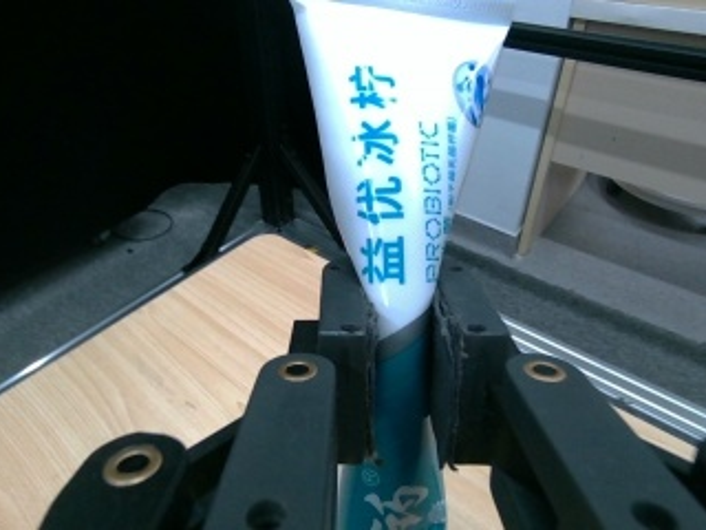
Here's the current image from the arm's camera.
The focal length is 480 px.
> The surface at (543,400) to the surface at (448,85), how far, in cm?
~5.3 centimetres
> How far apart are the surface at (356,129) and the surface at (393,230) in real space, point to point, in cm?
I'd say 1.9 centimetres.
> What is the distance between the camera and the surface at (393,230), in cm?
8.7 centimetres.
